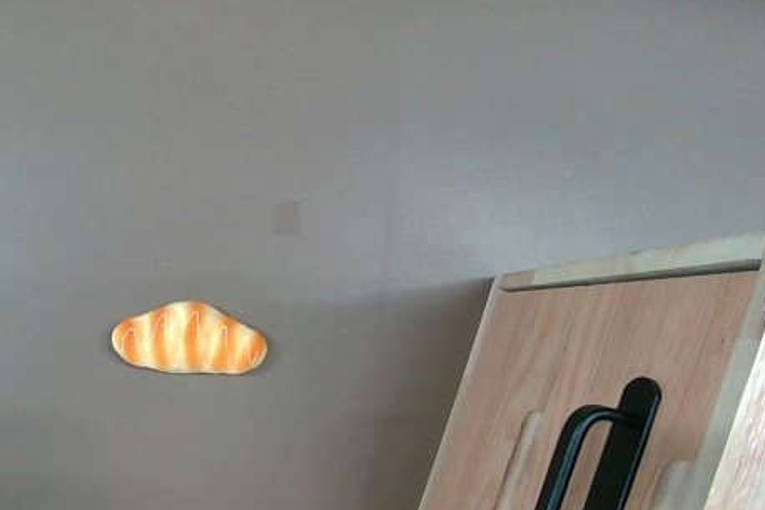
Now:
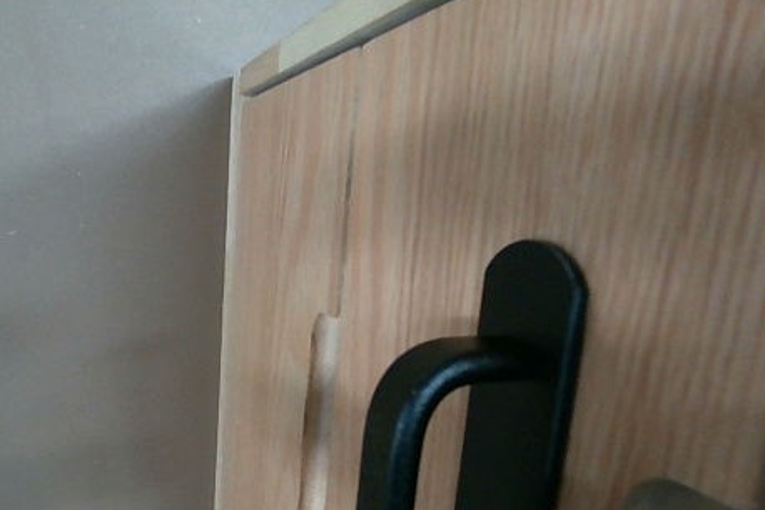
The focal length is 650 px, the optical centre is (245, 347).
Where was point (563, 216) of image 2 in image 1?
[658, 370]
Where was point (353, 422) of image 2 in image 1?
[540, 464]
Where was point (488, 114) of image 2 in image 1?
[638, 329]
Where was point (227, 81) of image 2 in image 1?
[490, 279]
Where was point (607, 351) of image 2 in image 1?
[663, 417]
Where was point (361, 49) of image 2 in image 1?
[585, 287]
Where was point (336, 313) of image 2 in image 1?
[542, 410]
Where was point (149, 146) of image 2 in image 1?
[435, 304]
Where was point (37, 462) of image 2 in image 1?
[311, 470]
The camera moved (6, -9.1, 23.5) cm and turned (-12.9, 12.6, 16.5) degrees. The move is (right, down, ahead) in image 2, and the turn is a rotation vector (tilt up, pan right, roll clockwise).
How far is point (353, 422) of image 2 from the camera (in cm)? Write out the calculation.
Same point in image 1: (540, 464)
Lens distortion: small
Without the rotation = (540, 464) rotated by (12.9, -12.6, -16.5) degrees = (381, 252)
Shift in y = 252 - 422 = -170 px
Pixels from centre = 252 - 347 = -95 px
Depth = (focal length * move down - pixels from centre * move ahead) / shift = (650 * (-9.1) - (-95) * 23.5) / (-170) = (-5915 - (-2232.5)) / (-170) = -3682.5 / (-170) = 21.7 cm
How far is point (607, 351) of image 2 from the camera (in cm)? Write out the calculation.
Same point in image 1: (663, 417)
Lens distortion: small
Without the rotation = (663, 417) rotated by (12.9, -12.6, -16.5) degrees = (473, 180)
Shift in y = 180 - 351 = -171 px
Pixels from centre = 180 - 347 = -167 px
Depth = (focal length * move down - pixels from centre * move ahead) / shift = (650 * (-9.1) - (-167) * 23.5) / (-171) = (-5915 - (-3924.5)) / (-171) = -1990.5 / (-171) = 11.6 cm
